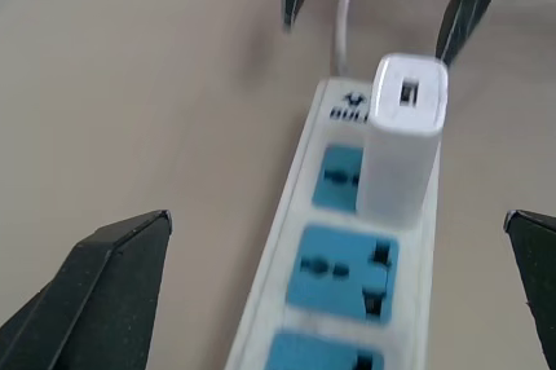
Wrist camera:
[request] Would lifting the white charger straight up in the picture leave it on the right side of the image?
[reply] yes
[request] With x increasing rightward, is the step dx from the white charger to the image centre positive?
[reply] no
